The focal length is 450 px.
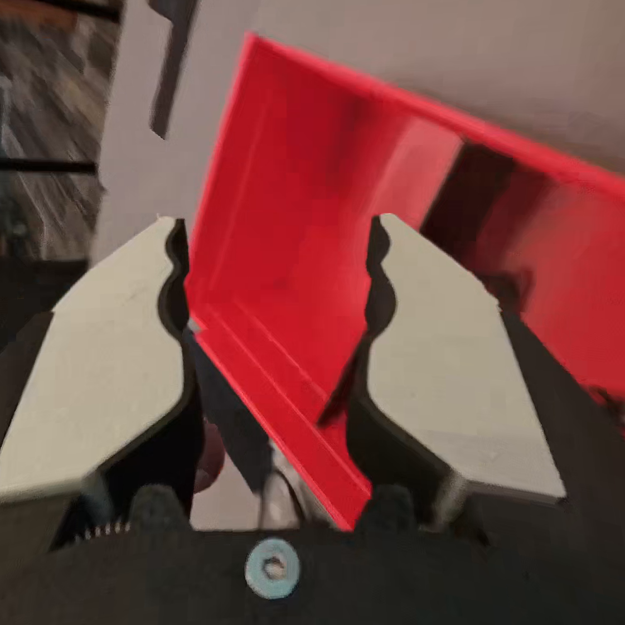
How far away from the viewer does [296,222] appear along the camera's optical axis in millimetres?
368

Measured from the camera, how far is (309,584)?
52 millimetres

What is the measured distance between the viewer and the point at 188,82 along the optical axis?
0.465m

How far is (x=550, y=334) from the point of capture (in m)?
0.266

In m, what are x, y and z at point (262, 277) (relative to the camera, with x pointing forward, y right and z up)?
(0.386, -0.048, 0.034)

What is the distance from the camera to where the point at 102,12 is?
1611 millimetres

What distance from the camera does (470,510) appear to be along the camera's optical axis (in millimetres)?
65

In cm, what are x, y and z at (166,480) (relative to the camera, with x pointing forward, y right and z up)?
(7.5, -2.5, -2.6)

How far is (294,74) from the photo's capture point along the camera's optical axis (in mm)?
274

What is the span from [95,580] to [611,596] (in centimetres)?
5.7

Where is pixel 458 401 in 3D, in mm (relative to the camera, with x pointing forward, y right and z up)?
(77, 22, -13)

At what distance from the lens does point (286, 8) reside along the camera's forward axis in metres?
0.352

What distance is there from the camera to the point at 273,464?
0.481m
